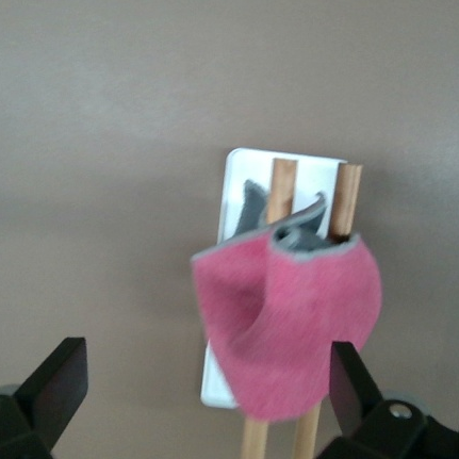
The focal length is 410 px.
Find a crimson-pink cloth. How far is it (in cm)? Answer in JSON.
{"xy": [276, 304], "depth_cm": 21.2}
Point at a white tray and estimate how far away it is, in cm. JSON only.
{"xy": [247, 163], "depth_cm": 35.2}
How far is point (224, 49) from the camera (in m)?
0.34
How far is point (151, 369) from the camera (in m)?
0.39
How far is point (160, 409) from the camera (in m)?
0.39
